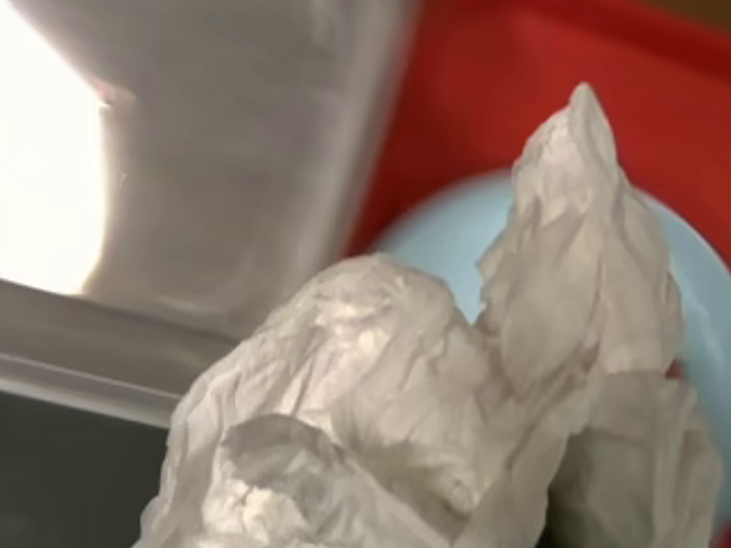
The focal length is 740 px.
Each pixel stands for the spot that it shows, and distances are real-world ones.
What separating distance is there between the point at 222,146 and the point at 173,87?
0.097 ft

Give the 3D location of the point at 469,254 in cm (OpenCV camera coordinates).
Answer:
(4.4, -0.8, 30.2)

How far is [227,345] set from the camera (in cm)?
30.4

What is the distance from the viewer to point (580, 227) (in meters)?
0.11

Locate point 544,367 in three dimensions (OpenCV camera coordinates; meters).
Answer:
(0.026, 0.013, 0.103)

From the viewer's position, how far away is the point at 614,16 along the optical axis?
30.2 cm

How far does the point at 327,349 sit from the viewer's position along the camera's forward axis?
0.11 meters

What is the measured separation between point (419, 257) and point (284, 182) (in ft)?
0.20

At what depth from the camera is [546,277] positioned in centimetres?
11.0

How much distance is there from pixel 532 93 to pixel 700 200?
0.295 ft

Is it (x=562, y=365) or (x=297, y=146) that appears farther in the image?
(x=297, y=146)

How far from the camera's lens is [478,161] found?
12.19 inches

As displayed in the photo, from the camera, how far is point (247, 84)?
0.30 meters

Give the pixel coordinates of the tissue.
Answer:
(437, 442)

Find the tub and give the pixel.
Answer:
(30,78)

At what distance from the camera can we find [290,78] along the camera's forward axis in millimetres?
304

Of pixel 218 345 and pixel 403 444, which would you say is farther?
pixel 218 345

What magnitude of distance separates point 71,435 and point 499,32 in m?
0.24
